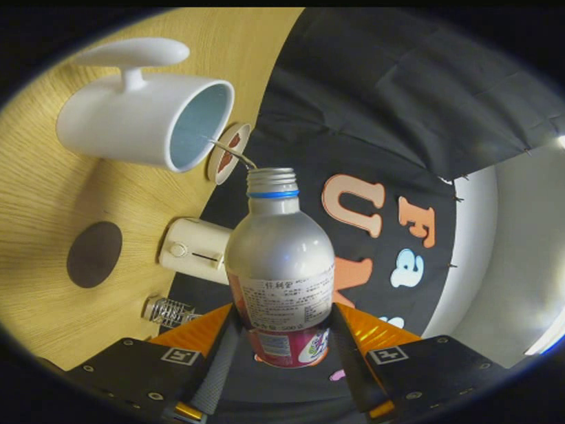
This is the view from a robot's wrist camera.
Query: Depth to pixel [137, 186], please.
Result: 27.0 cm
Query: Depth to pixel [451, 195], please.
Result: 99.8 cm
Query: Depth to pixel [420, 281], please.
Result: 90.9 cm
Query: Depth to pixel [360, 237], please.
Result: 93.1 cm
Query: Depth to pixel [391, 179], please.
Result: 96.6 cm
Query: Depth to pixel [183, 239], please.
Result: 44.7 cm
